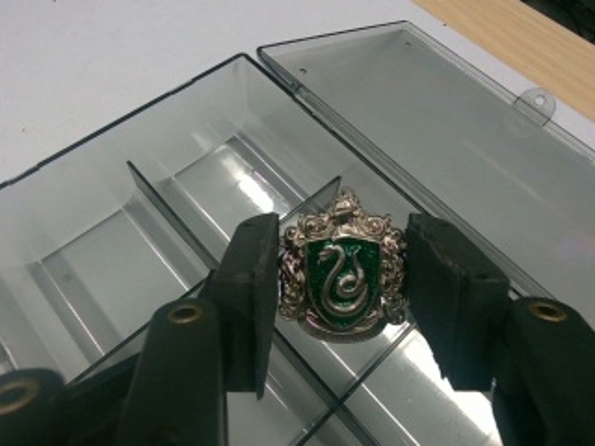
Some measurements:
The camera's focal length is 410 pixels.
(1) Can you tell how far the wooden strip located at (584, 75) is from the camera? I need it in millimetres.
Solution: Around 237 mm
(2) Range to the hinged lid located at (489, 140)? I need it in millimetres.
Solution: Around 203 mm
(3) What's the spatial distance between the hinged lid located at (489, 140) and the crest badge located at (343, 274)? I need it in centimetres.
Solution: Around 15.6 cm
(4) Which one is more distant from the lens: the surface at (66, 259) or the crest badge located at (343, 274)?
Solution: The surface at (66, 259)
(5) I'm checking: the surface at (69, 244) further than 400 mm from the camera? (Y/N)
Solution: N
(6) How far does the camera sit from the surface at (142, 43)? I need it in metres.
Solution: Around 0.225 m
